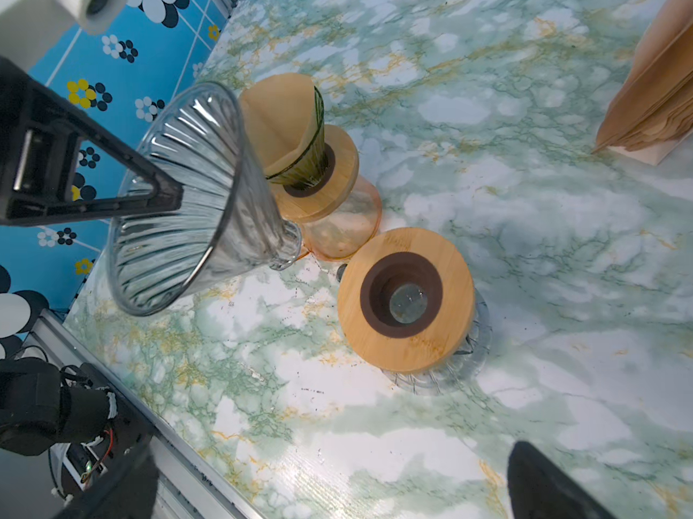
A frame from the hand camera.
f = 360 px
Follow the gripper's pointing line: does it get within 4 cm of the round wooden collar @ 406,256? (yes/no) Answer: no
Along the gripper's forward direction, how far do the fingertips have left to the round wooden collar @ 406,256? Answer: 17.2 cm
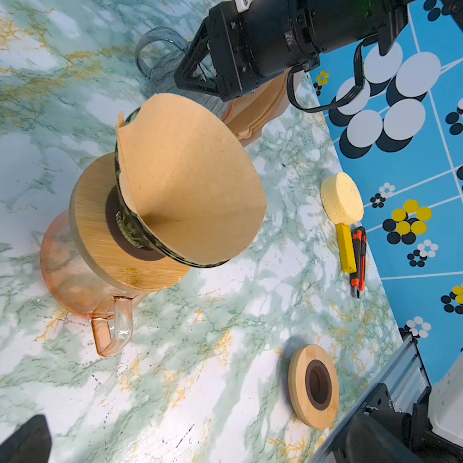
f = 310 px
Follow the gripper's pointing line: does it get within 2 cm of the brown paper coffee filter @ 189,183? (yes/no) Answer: no
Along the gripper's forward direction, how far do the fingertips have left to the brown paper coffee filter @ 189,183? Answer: 15.3 cm
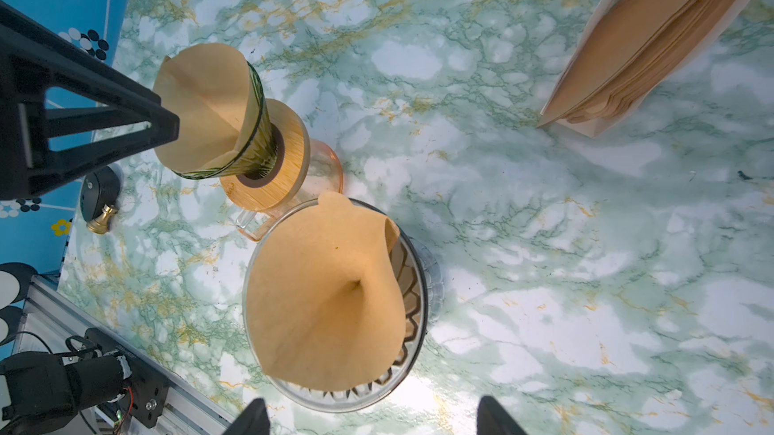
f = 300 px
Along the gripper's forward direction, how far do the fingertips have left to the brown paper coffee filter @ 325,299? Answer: 10.8 cm
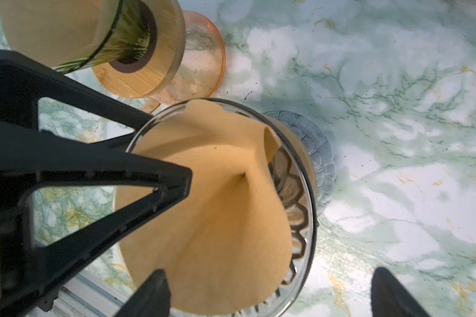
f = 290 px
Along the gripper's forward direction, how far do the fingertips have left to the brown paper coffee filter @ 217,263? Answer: 4.4 cm
